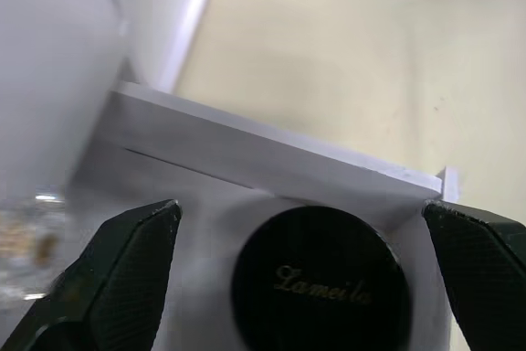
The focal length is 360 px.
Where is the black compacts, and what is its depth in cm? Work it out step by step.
Position in the image: (320, 308)
Edge pixels: (244, 342), (393, 256)
Size in pixels = sqrt((393 - 244)**2 + (342 - 256)**2) = 172 px
Real size ~ 4.4 cm
Distance = focal length * real size / size in pixels = 360 * 4.4 / 172 = 9.2 cm
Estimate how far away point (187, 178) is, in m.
0.140
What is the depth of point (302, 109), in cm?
19.3
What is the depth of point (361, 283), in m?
0.088
